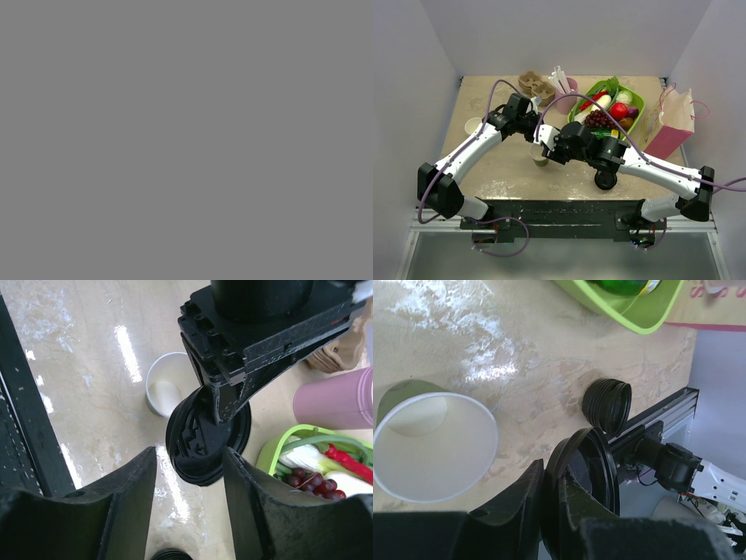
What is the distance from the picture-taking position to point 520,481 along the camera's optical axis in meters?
0.103

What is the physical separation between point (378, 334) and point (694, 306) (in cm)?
45.9

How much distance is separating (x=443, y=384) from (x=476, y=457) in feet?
0.343

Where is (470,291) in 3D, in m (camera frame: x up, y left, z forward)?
(0.135, 0.094, 0.251)

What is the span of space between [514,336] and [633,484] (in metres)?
0.499

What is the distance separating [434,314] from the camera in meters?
0.239

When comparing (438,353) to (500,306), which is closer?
(438,353)

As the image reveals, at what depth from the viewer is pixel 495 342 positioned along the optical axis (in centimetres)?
28.6

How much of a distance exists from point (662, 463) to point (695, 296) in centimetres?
31.7

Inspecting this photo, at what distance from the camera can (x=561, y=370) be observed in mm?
363

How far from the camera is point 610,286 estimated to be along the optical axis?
1.011 feet

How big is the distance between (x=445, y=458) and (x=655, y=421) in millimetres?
510

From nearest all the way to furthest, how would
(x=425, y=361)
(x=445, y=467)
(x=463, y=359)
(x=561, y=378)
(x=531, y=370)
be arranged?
(x=445, y=467) → (x=425, y=361) → (x=463, y=359) → (x=531, y=370) → (x=561, y=378)

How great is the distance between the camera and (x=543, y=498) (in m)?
0.114

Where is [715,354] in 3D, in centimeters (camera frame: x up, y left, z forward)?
(17.5, -41.8, 62.5)

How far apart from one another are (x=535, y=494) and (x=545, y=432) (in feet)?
0.933

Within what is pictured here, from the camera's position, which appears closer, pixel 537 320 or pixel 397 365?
pixel 397 365

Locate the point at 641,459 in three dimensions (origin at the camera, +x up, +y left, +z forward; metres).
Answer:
(-0.092, -0.190, 0.545)

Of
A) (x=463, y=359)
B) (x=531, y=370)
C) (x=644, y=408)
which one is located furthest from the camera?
(x=644, y=408)

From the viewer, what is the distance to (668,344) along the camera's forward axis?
0.526 meters

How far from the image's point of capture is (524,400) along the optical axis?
339 mm

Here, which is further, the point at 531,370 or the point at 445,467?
the point at 531,370

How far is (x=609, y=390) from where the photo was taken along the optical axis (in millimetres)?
381
